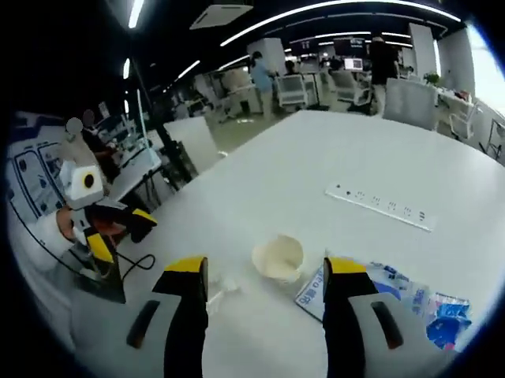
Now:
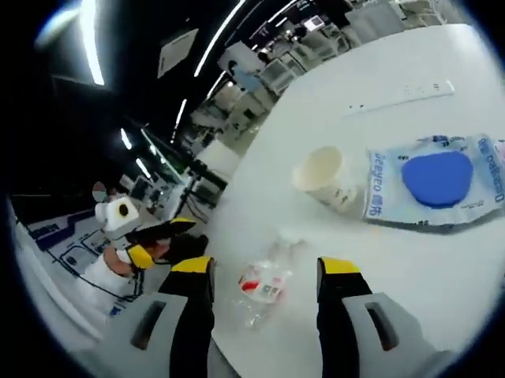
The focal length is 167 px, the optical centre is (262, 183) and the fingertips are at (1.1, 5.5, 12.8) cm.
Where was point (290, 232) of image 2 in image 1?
[231, 275]
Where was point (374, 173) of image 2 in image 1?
[320, 273]
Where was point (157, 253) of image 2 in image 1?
[110, 232]
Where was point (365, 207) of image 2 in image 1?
[299, 293]
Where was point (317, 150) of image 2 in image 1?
[284, 235]
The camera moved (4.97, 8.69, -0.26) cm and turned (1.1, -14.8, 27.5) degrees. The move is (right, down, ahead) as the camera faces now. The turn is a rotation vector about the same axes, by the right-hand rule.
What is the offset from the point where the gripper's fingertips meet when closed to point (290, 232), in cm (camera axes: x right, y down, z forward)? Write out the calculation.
In image 1: (231, 275)
Lens distortion: too large to triangulate
Depth ≈ 27.7 cm
Right of the camera ≈ 4.9 cm
Down from the camera ≈ 8.5 cm
From the fingertips = (right, down, depth) − fingertips = (4.9, 8.5, 27.7) − (1.1, 5.5, 12.8) = (3.8, 3.0, 14.9) cm
Would the fingertips close on that exact spot? no
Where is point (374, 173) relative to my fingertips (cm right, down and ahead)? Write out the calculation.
In image 1: (320, 273)
Lens distortion: too large to triangulate
Depth ≈ 18.5 cm
Right of the camera ≈ 14.9 cm
Down from the camera ≈ -1.3 cm
From the fingertips = (right, down, depth) − fingertips = (14.9, -1.3, 18.5) − (1.1, 5.5, 12.8) = (13.8, -6.8, 5.7) cm
Would the fingertips close on that exact spot? no
